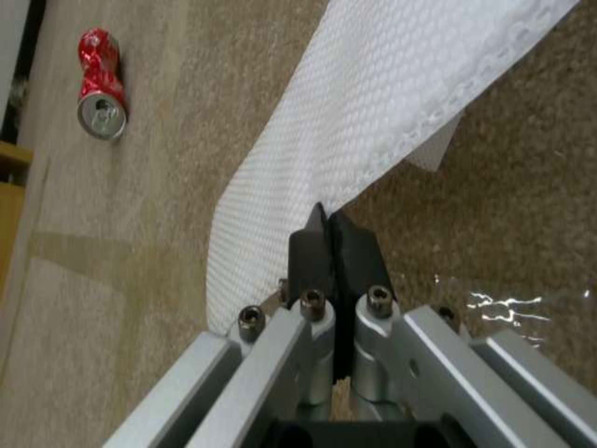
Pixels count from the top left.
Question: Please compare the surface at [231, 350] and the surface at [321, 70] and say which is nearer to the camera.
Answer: surface at [231, 350]

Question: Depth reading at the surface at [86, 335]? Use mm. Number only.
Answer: 368

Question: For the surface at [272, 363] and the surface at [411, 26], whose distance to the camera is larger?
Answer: surface at [411, 26]

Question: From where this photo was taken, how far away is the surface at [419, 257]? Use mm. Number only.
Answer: 137

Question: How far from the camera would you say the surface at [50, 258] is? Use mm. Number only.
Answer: 546

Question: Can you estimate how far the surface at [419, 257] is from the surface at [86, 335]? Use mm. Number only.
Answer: 400

